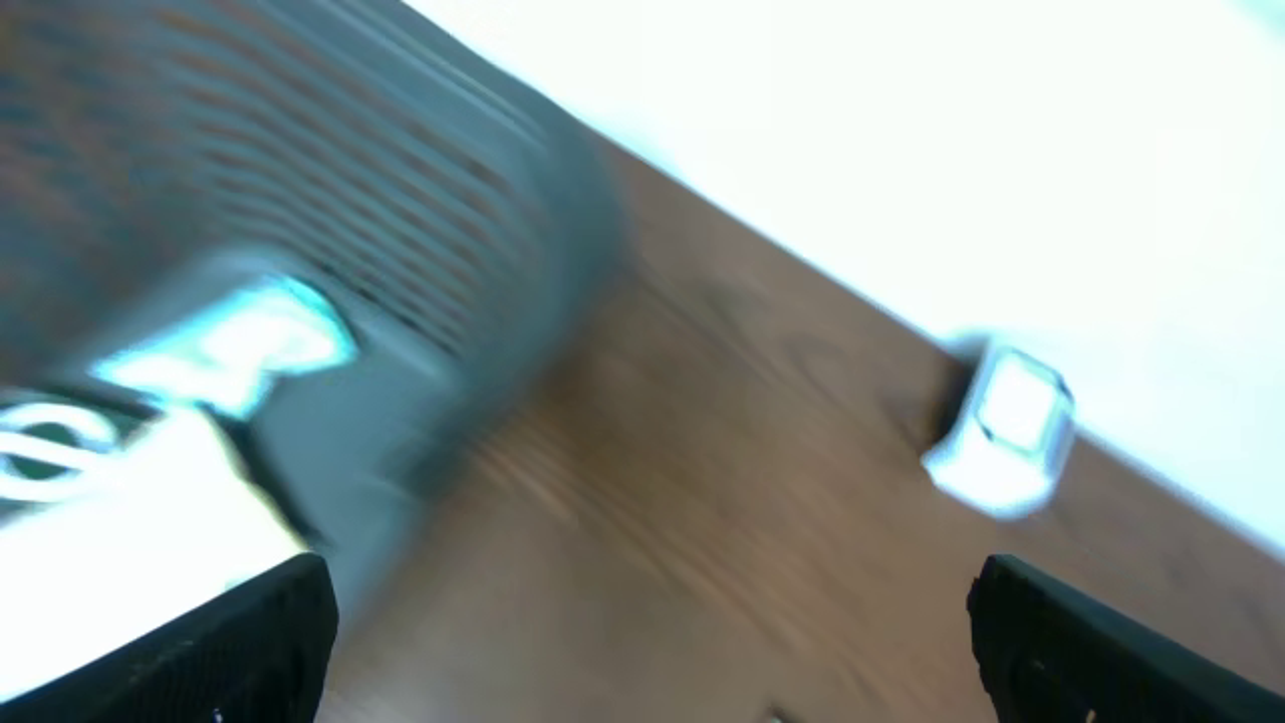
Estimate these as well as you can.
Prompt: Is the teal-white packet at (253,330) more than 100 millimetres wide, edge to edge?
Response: No.

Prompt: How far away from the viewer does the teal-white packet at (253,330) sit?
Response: In this image, the depth of the teal-white packet at (253,330) is roughly 42.0 centimetres.

